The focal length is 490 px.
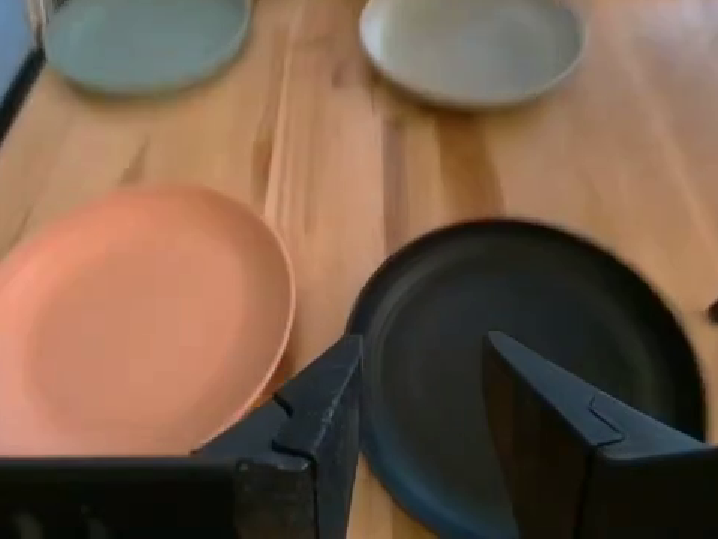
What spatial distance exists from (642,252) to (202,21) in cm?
44.3

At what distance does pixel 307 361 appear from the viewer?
297mm

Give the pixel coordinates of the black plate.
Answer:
[533,345]

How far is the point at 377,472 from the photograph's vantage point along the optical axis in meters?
0.238

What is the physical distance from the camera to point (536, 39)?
44.3 cm

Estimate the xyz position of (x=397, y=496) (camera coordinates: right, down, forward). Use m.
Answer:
(0.019, 0.110, 0.234)

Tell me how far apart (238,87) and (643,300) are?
362 mm

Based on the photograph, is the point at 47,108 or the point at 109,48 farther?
the point at 109,48

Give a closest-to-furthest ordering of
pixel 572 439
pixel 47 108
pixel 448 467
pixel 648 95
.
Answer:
pixel 572 439 → pixel 448 467 → pixel 648 95 → pixel 47 108

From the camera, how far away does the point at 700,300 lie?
0.302 metres

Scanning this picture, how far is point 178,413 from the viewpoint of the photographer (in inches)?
11.23

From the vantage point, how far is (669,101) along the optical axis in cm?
39.7

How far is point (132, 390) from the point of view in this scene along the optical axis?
295mm

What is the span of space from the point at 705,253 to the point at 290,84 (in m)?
0.351

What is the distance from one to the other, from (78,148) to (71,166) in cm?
1.9

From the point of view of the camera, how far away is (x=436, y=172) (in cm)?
36.9

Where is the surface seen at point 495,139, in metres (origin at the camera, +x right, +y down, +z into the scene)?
(0.110, -0.103, 0.384)

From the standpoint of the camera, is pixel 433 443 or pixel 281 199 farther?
pixel 281 199
